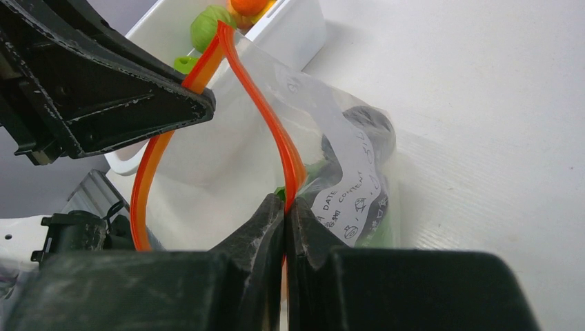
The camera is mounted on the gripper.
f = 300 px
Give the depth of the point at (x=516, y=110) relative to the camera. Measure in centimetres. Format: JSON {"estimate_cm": 35.5}
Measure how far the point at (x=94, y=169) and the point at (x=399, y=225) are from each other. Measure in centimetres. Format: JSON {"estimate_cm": 67.9}
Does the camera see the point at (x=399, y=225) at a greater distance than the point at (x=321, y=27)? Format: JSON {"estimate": false}
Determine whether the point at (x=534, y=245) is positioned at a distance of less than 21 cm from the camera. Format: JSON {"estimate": false}
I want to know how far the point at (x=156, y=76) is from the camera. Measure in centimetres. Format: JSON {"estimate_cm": 17.3}
